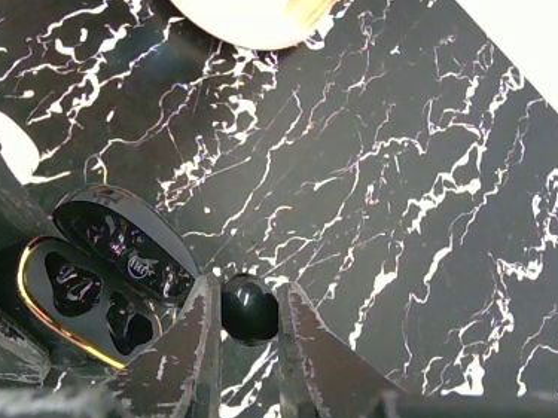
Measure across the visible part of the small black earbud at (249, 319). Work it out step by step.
Physical span ~ 1.7 cm
Endpoints: (249, 275), (249, 345)
Apparent span = 345 - 275 = 70 px
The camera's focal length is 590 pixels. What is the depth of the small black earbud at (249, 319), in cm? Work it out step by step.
Distance = focal length * physical span / apparent span = 590 * 1.7 / 70 = 14.3 cm
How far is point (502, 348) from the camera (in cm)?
54.7
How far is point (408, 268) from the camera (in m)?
0.52
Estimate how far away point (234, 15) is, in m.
0.48
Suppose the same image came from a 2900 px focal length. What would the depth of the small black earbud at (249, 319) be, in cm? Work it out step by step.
Distance = focal length * physical span / apparent span = 2900 * 1.7 / 70 = 70.4 cm
